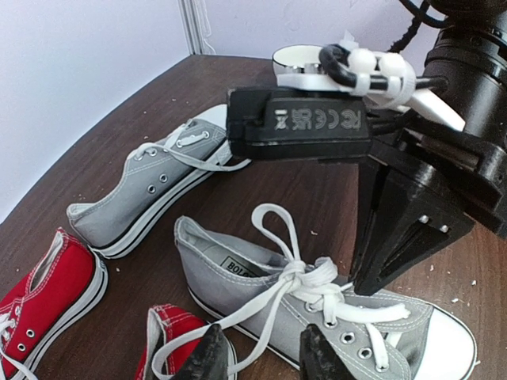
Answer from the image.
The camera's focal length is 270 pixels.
If the red sneaker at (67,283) tows the grey shoe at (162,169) behind it, which way is the pair heading in the image, left or right? Left
Which direction, left or right from the camera's perspective, does the grey shoe travel if someone pushes it directly away from the red sneaker? Right
Pushing a blind up over this picture from the bottom, which disappears first: the grey shoe or the red sneaker? The red sneaker
